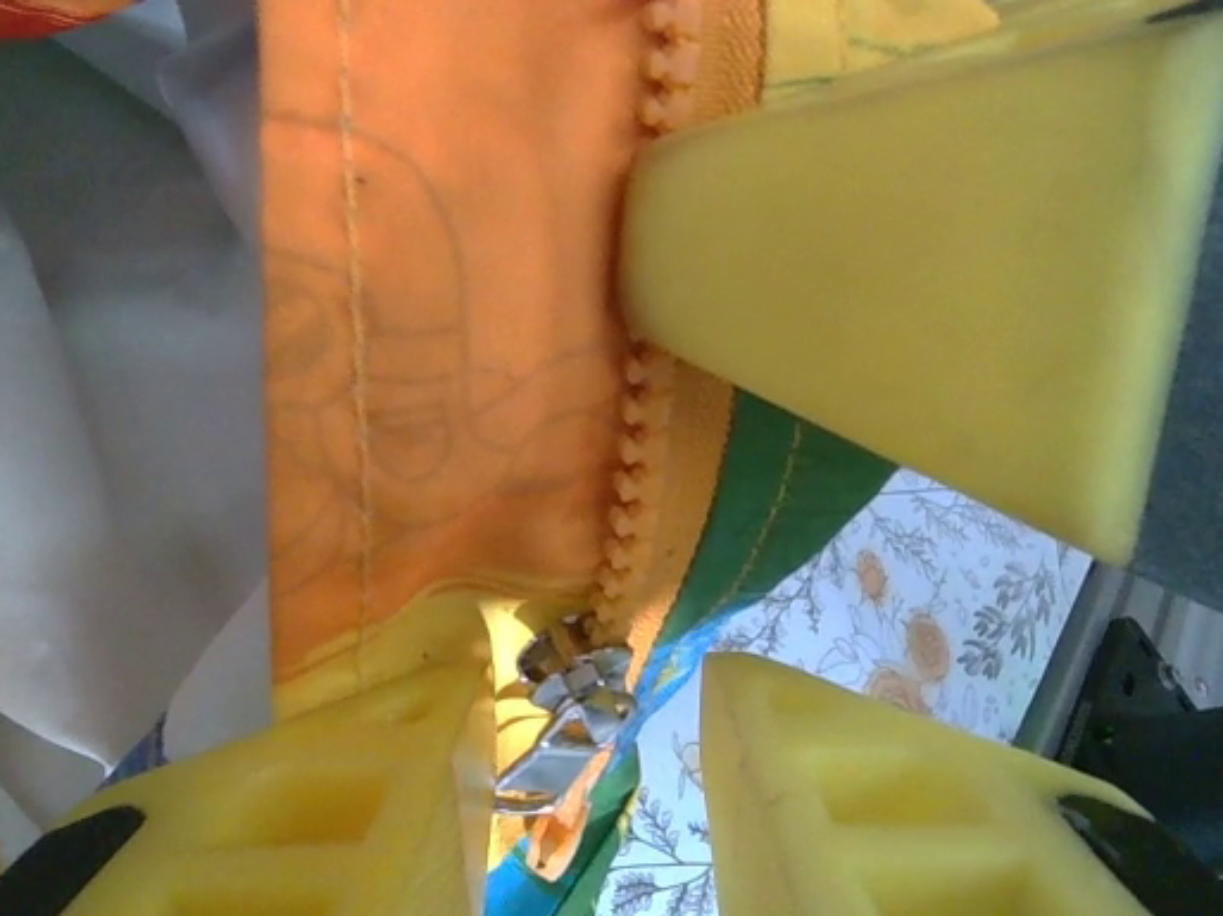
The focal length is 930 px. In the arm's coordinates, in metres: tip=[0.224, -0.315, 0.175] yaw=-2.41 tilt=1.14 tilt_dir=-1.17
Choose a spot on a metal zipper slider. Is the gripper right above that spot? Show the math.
Metal zipper slider: pixel (565, 700)
Spot straight below the gripper: (601, 702)
Gap right in the image: about -0.007 m
Gap up in the image: about -0.002 m
Image right, in the arm's axes = (cos(yaw), sin(yaw)) = (cos(-2.41), sin(-2.41)) = (-0.744, -0.668)
Image up, in the arm's axes = (-sin(yaw), cos(yaw)) = (0.668, -0.744)
Move = gap right * image right + gap up * image up = -0.007 * (-0.744, -0.668) + (-0.002) * (0.668, -0.744) = (0.004, 0.006) m
New position = tip + move = (0.224, -0.315) + (0.004, 0.006) = (0.228, -0.309) m
Distance to move = sqrt(0.004^2 + 0.006^2) = 0.007 m
Lined up (within 0.02 m)? 0.007 < 0.02, so yes
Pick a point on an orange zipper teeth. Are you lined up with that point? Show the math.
Orange zipper teeth: pixel (660, 63)
Spot straight below the gripper: (601, 702)
Gap right in the image: about -0.026 m (measured parallel to the ground, though from here the point appears right of the landing spot)
Gap up in the image: about 0.033 m
Image right, in the arm's axes = (cos(yaw), sin(yaw)) = (cos(-2.41), sin(-2.41)) = (-0.744, -0.668)
Image up, in the arm's axes = (-sin(yaw), cos(yaw)) = (0.668, -0.744)
Move = gap right * image right + gap up * image up = -0.026 * (-0.744, -0.668) + 0.033 * (0.668, -0.744) = (0.041, -0.007) m
New position = tip + move = (0.224, -0.315) + (0.041, -0.007) = (0.265, -0.322) m
Distance to move = sqrt(0.041^2 + (-0.007)^2) = 0.042 m
Lined up (within 0.02 m)? 0.042 >= 0.02, so no
